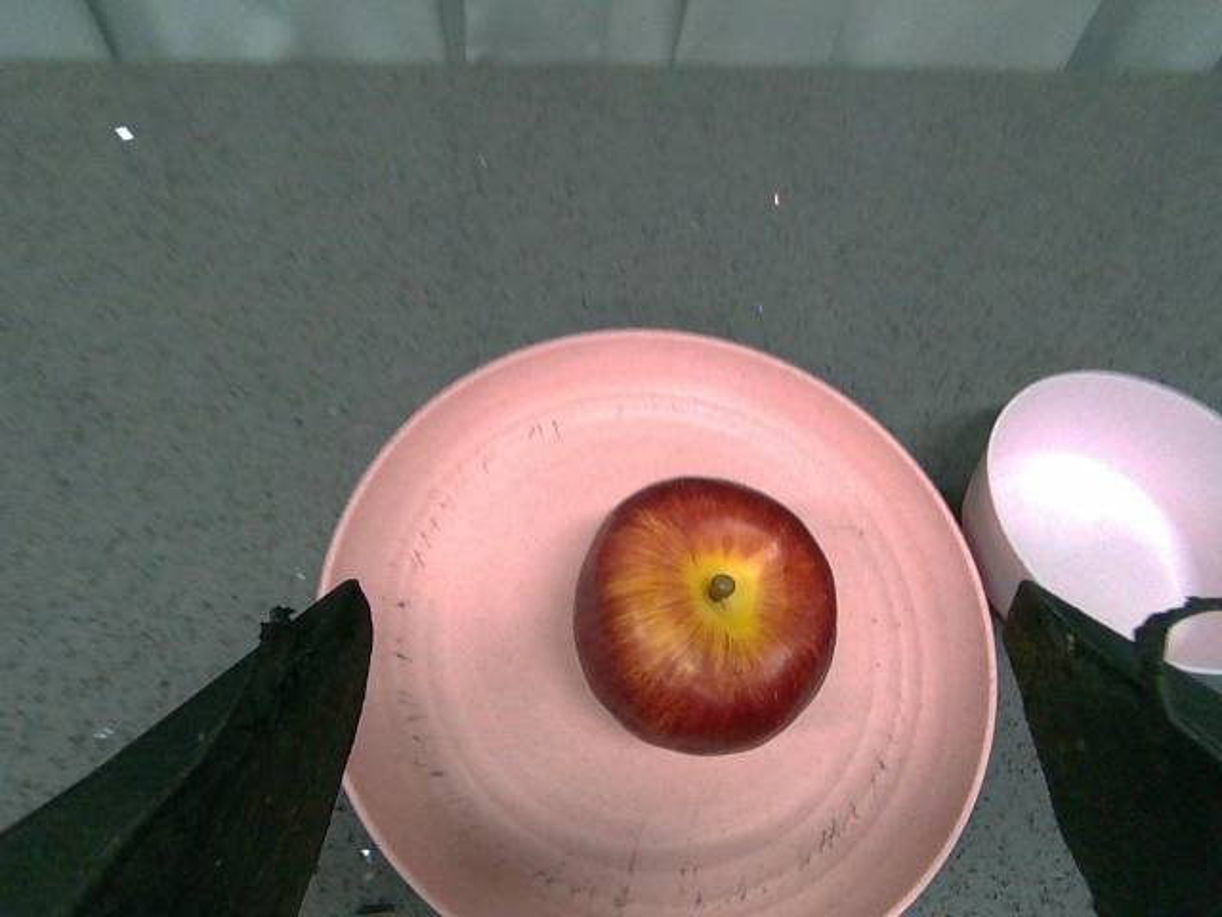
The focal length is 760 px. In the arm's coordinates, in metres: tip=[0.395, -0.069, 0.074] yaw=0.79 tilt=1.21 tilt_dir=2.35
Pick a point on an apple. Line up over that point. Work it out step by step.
Apple: pixel (707, 587)
Where the gripper would land: (614, 878)
Offset right in the image ≈ 0.019 m
Offset up in the image ≈ 0.054 m
Image right, in the arm's axes = (cos(yaw), sin(yaw)) = (cos(0.79), sin(0.79)) = (0.704, 0.710)
Image up, in the arm's axes = (-sin(yaw), cos(yaw)) = (-0.710, 0.704)
Move = offset right · image right + offset up · image up = 0.019 · (0.704, 0.710) + 0.054 · (-0.710, 0.704) = (-0.025, 0.052) m
New position = tip + move = (0.395, -0.069) + (-0.025, 0.052) = (0.370, -0.017) m
Length of the move = √((-0.025)² + 0.052²) = 0.058 m
Lined up to begin with (within 0.02 m)? 0.058 ≥ 0.02, so no
